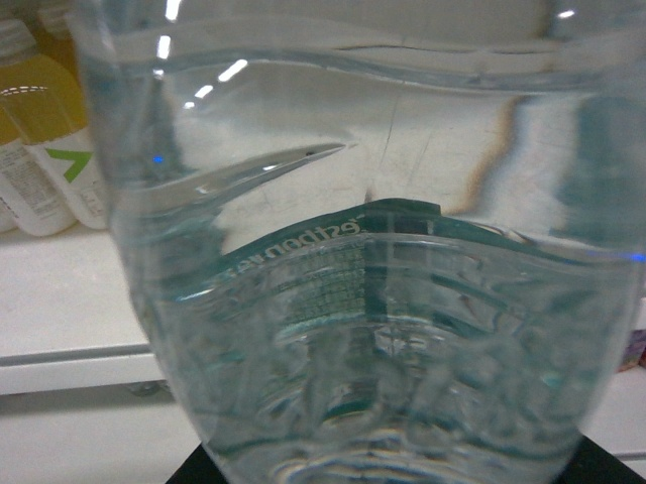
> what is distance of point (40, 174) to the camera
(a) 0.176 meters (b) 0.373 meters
b
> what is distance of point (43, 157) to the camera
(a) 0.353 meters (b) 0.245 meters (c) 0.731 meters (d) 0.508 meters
a
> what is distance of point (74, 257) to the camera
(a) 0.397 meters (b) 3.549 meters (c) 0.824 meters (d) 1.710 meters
a
